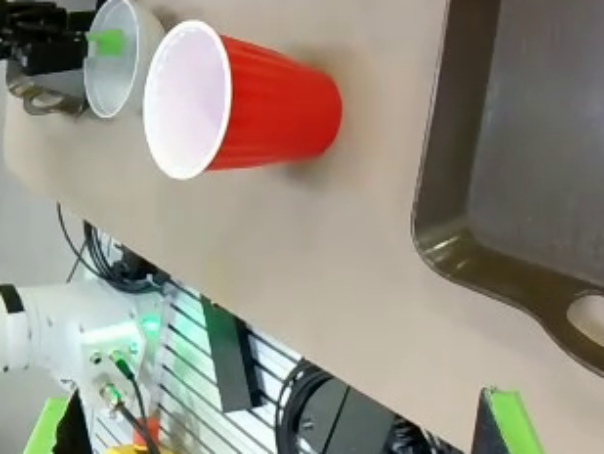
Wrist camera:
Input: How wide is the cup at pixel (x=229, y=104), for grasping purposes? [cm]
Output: 8.0 centimetres
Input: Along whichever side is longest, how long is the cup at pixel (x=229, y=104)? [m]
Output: 0.126 metres
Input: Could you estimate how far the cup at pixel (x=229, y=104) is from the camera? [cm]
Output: 39.8 centimetres
